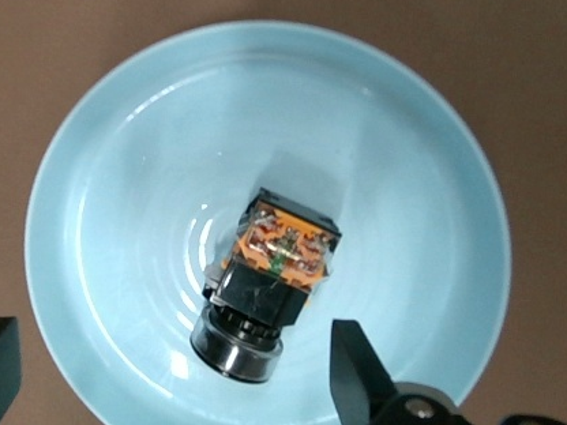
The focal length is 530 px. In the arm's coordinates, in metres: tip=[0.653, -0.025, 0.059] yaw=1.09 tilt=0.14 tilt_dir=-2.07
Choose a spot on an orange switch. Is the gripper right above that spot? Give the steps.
Orange switch: pixel (266, 288)
Where the gripper would land: (198, 299)
Gap right in the picture ≈ 0.027 m
Gap up in the picture ≈ 0.009 m
Picture right, in the arm's axes = (cos(yaw), sin(yaw)) = (cos(1.09), sin(1.09)) = (0.462, 0.887)
Picture up, in the arm's axes = (-sin(yaw), cos(yaw)) = (-0.887, 0.462)
Move = gap right · picture right + gap up · picture up = 0.027 · (0.462, 0.887) + 0.009 · (-0.887, 0.462) = (0.004, 0.028) m
New position = tip + move = (0.653, -0.025) + (0.004, 0.028) = (0.657, 0.003) m
Distance to move = √(0.004² + 0.028²) = 0.028 m
Lined up (within 0.02 m)? 0.028 ≥ 0.02, so no
